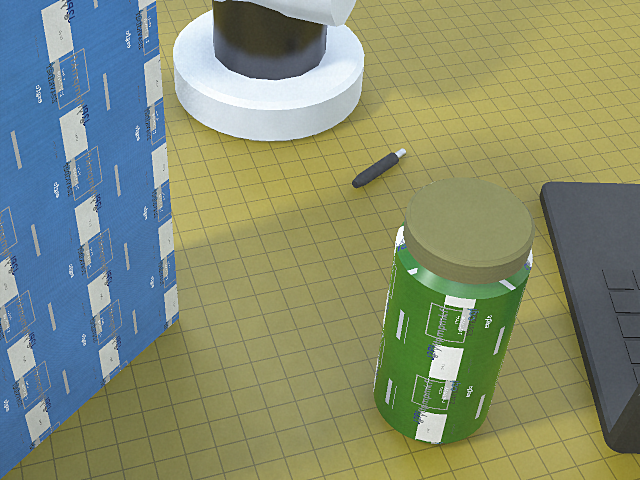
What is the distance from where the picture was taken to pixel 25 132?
0.389m

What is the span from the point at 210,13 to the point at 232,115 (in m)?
0.113

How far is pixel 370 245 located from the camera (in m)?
0.620

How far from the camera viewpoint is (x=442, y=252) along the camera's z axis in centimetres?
42.1

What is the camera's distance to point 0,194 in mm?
393

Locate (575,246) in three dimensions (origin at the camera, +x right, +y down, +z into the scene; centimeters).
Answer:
(16.2, 0.4, 61.2)

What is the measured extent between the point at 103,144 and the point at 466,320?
0.182m

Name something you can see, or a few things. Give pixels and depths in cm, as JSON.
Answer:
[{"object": "plug", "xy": [378, 168], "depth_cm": 66.2}]

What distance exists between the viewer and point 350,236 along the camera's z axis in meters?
0.625

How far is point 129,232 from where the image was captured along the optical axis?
483mm

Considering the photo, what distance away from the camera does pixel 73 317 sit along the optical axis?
1.561 ft

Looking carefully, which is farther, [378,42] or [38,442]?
[378,42]

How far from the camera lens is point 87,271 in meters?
0.468

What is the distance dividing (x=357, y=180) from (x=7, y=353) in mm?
284

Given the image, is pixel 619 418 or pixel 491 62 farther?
pixel 491 62

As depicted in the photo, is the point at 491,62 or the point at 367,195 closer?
the point at 367,195

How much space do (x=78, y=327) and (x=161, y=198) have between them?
77 millimetres

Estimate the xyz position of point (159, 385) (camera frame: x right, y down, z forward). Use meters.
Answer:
(-0.088, 0.080, 0.533)
